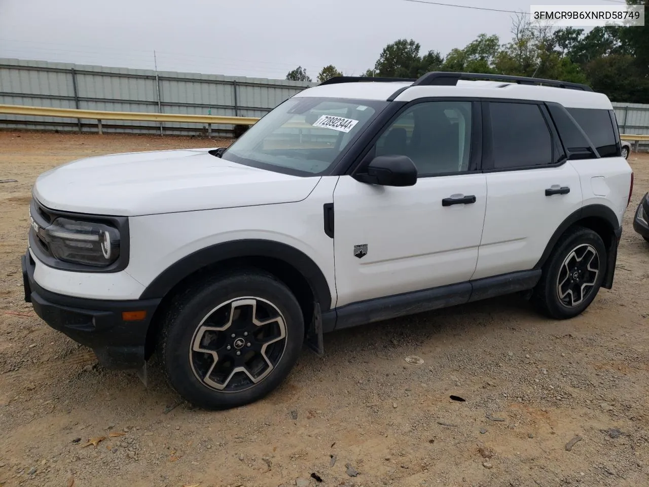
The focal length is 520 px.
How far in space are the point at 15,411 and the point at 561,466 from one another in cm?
294

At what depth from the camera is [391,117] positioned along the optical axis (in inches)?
129

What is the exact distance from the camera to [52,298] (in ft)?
8.43

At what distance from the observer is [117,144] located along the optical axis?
54.7 feet

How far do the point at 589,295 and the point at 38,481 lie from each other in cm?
431

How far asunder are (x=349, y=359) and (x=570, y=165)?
7.71 ft

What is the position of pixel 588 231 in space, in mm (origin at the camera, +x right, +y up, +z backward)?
(2215, 104, -4375)

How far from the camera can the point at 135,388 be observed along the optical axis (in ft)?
10.4

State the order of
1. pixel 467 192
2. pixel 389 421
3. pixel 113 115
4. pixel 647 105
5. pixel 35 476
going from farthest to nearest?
pixel 647 105 > pixel 113 115 > pixel 467 192 > pixel 389 421 > pixel 35 476

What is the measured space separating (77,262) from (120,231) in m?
0.31

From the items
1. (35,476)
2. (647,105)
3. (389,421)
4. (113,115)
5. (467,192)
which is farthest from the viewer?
(647,105)

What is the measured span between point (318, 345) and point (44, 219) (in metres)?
1.69

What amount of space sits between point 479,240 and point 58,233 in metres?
2.63

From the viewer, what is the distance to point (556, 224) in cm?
409

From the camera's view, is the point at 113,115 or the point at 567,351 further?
the point at 113,115

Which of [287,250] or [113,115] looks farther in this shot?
[113,115]

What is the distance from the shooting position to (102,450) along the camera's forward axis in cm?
262

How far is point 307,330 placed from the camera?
329cm

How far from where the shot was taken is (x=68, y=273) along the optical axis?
2.54m

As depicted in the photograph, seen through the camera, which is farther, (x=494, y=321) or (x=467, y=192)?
(x=494, y=321)

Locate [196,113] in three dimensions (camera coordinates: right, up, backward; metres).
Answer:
(-5.39, 5.45, -21.98)

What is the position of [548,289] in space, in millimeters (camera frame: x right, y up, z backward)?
(1844, -377, -4293)

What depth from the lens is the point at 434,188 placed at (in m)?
3.38
